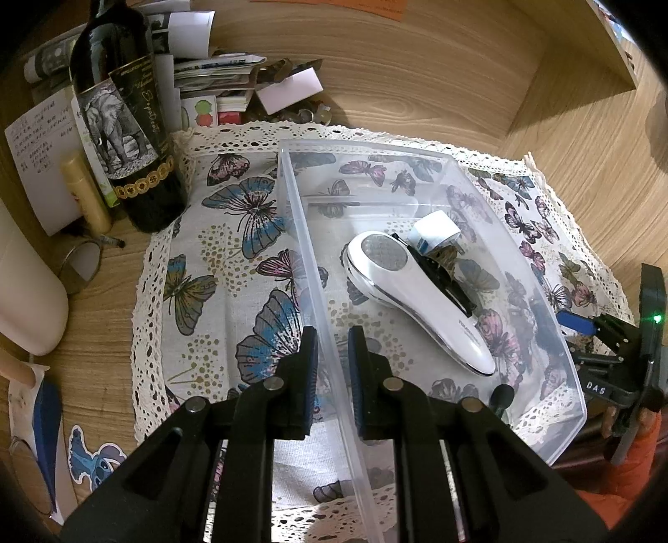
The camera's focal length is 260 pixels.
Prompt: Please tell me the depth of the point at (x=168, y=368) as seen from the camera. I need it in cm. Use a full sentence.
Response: Measured from the camera, the point at (x=168, y=368) is 13.8 cm away.

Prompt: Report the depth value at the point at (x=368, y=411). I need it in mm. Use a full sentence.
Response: The z-distance from the camera to the point at (x=368, y=411) is 68 mm.

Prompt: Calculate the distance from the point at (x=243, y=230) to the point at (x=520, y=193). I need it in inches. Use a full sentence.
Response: Measured point to point, the point at (x=243, y=230) and the point at (x=520, y=193) are 18.2 in apart.

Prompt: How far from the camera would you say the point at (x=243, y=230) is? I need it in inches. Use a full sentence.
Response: The distance from the camera to the point at (x=243, y=230) is 8.3 in.

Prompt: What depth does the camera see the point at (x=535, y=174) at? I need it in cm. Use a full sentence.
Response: The point at (x=535, y=174) has a depth from the camera of 35.8 cm.

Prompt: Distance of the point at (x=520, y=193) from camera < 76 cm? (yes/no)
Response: yes

